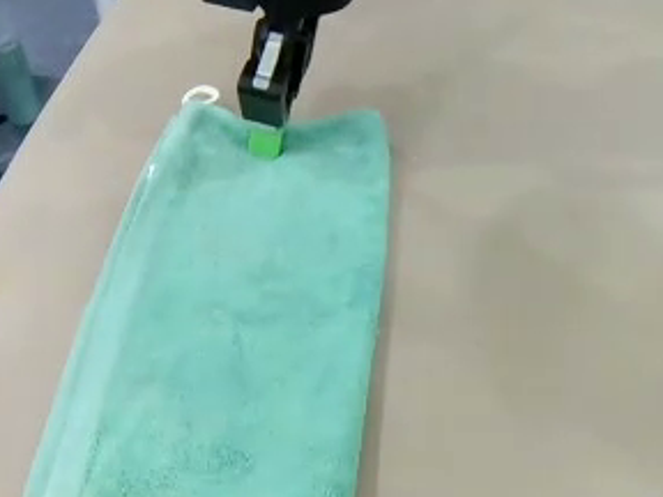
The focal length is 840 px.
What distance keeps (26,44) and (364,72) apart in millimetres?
2031

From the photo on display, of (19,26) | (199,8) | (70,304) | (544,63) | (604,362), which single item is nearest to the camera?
(604,362)

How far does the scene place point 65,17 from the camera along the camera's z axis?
8.146 ft

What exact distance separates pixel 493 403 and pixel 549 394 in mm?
33

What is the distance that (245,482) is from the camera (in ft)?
1.362

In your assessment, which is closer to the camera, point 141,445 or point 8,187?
point 141,445

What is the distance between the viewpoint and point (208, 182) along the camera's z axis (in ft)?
1.878

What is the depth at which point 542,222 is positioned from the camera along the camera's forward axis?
0.541 meters

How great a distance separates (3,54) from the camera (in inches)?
51.62

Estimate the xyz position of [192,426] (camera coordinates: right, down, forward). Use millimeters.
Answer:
(-76, 94, 439)

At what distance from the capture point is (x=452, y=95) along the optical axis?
0.638 m

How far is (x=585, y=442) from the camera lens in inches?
16.70

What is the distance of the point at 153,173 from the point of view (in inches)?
22.76

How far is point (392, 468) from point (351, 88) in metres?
0.330

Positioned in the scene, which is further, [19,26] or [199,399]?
[19,26]

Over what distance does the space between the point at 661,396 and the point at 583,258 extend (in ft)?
0.363

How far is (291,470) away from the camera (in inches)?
16.51

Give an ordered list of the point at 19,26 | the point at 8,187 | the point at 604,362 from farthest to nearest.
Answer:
the point at 19,26 > the point at 8,187 > the point at 604,362

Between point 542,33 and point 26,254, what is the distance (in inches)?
18.19

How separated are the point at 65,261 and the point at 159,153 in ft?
0.355

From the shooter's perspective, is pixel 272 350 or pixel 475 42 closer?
pixel 272 350

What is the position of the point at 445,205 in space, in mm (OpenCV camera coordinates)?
(75, -29, 552)

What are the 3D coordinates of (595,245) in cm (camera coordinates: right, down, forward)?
(17.0, -0.4, 52.5)
